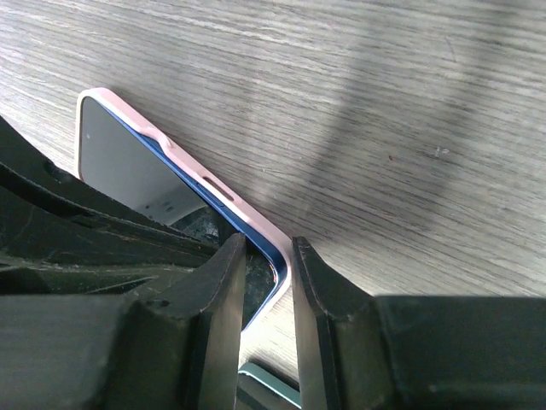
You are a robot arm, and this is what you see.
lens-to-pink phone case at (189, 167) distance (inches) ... 6.3
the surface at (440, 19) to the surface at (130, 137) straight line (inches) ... 5.7
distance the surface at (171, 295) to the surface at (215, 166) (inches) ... 3.6
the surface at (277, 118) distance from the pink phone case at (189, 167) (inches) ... 2.0
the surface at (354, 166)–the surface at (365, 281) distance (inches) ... 2.0
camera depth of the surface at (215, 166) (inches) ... 6.4
